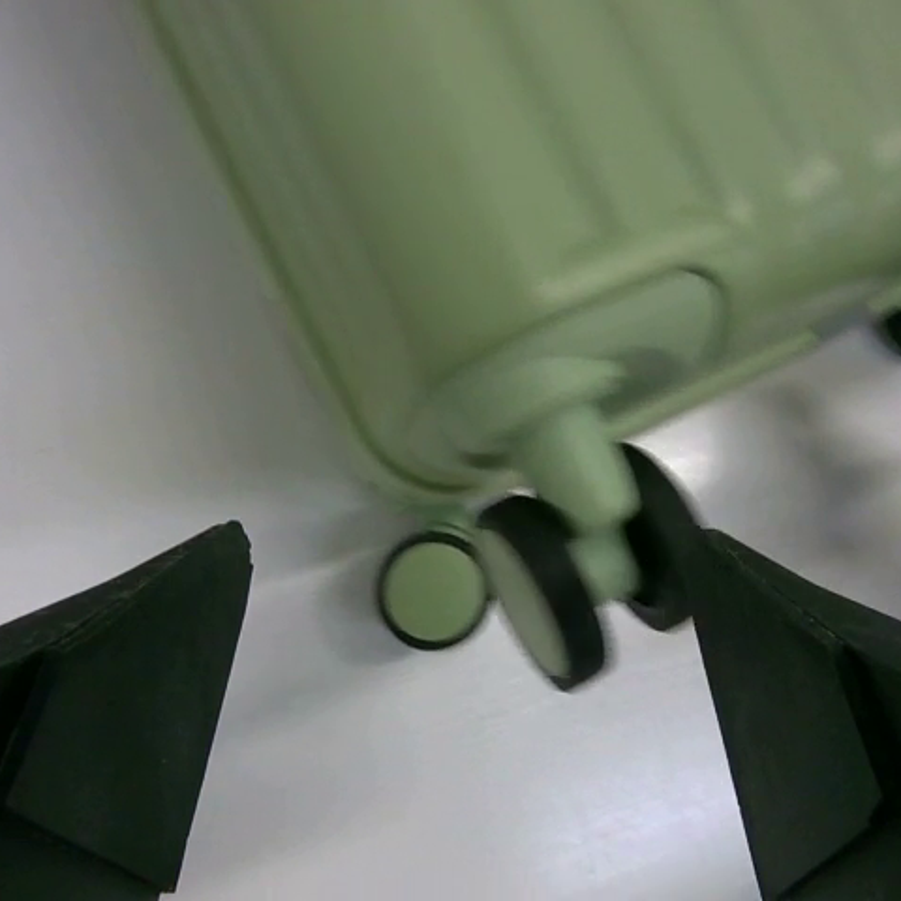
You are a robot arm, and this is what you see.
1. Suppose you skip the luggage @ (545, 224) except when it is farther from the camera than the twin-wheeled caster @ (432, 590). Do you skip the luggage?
Yes
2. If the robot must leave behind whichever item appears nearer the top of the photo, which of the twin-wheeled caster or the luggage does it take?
The twin-wheeled caster
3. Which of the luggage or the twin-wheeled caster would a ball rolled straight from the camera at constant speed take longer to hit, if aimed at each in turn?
The twin-wheeled caster
